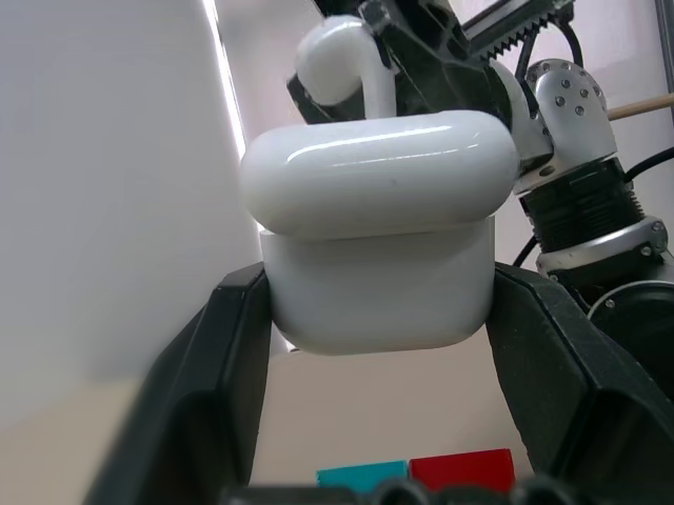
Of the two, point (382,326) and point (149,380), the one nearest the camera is point (149,380).
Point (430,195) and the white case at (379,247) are 1.7 cm apart.
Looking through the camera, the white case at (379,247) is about 8.1 cm away.
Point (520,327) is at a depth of 7.7 cm.
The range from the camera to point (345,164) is 6.8 cm.
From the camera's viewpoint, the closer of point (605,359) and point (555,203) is point (605,359).
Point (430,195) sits 6.9 cm from the camera.
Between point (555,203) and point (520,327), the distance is 19.2 cm.
